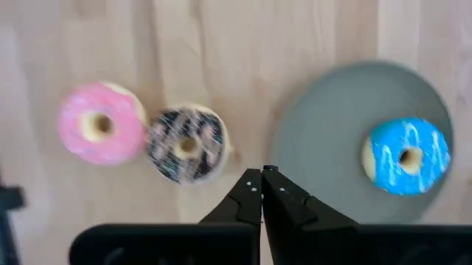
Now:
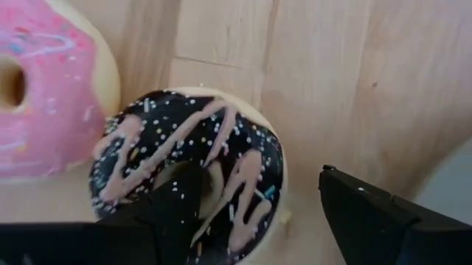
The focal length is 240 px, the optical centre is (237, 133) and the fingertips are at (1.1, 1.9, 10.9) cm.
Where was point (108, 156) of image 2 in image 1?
[151, 140]
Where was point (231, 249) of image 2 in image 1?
[209, 163]
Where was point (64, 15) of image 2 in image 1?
[119, 92]
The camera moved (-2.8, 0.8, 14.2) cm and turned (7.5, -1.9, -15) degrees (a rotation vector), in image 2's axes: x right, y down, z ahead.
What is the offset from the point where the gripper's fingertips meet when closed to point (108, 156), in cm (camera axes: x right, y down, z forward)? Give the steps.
Match in image 1: (151, 140)
Lens distortion: small
With the camera's turn undone = (151, 140) rotated by (-7.5, 1.9, 15) degrees = (156, 150)
Disparity in x = 156 - 108 = 48 px
Pixels from centre = 156 - 237 = -81 px
Depth = (focal length · move right - pixels from centre · move ahead) / disparity = (240 · (-2.8) - (-81) · 14.2) / 48 = (-672 - (-1150.2)) / 48 = 478.2 / 48 = 10.0 cm
Right of the camera = (x - centre x) · depth / focal length = (108 - 237) · 10.0 / 240 = -5.4 cm
Down from the camera = (y - centre y) · depth / focal length = (156 - 133) · 10.0 / 240 = 1.0 cm
Offset = (right, down, depth) - fingertips = (-5.4, 1.0, 10.0) - (1.1, 1.9, 10.9) = (-6.5, -0.9, -0.9) cm
Is that point where the fingertips would close? no
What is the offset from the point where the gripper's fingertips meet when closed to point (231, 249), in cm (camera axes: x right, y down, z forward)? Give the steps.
Match in image 1: (209, 163)
Lens distortion: small
With the camera's turn undone = (209, 163) rotated by (-7.5, 1.9, 15) degrees = (205, 188)
Disparity in y = 188 - 249 = -61 px
Pixels from centre = 188 - 133 = 55 px
Depth = (focal length · move down - pixels from centre · move ahead) / disparity = (240 · 0.8 - 55 · 14.2) / (-61) = (192 - 781) / (-61) = -589 / (-61) = 9.7 cm
Right of the camera = (x - centre x) · depth / focal length = (231 - 237) · 9.7 / 240 = -0.2 cm
Down from the camera = (y - centre y) · depth / focal length = (249 - 133) · 9.7 / 240 = 4.7 cm
Offset = (right, down, depth) - fingertips = (-0.2, 4.7, 9.7) - (1.1, 1.9, 10.9) = (-1.3, 2.8, -1.2) cm
Is that point where the fingertips would close? no
